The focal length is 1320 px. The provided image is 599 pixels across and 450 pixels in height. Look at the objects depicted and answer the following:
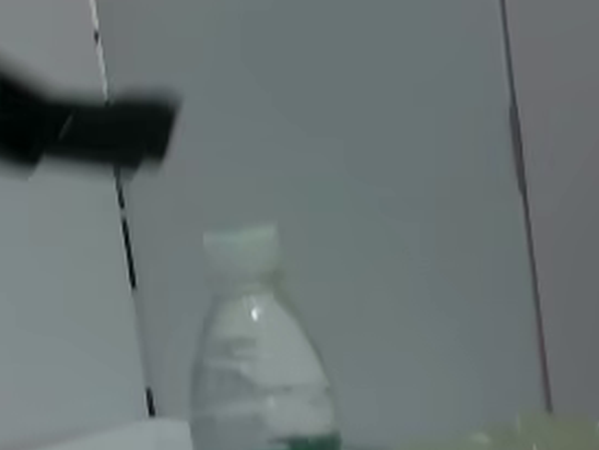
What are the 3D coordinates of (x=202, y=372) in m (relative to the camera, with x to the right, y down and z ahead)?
(-0.039, 0.059, 0.524)

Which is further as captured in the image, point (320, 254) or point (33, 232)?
point (33, 232)

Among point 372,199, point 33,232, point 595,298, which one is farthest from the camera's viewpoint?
point 33,232

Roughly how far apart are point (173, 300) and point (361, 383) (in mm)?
206

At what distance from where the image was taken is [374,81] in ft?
2.581

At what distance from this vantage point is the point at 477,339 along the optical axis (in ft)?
2.488

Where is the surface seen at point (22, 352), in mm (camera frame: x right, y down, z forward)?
(-205, 95, 982)

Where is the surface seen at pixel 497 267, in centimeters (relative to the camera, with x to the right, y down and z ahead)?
(11.0, 2.4, 73.6)

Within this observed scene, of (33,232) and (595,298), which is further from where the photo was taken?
(33,232)

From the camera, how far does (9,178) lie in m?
0.970

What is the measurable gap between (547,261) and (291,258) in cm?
21.9

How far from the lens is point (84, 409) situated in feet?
3.319

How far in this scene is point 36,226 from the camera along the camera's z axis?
98.5 cm

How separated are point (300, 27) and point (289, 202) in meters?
0.117

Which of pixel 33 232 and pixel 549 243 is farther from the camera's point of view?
pixel 33 232

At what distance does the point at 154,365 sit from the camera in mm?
1030

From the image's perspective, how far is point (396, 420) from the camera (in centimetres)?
82.5

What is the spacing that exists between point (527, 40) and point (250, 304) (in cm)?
25.3

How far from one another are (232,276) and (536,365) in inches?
10.51

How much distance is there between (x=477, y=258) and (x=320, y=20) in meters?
0.182

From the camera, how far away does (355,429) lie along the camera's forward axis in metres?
0.858

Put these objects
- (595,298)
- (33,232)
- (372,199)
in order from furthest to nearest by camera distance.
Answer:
(33,232) > (372,199) > (595,298)

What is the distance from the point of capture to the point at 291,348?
1.714 feet
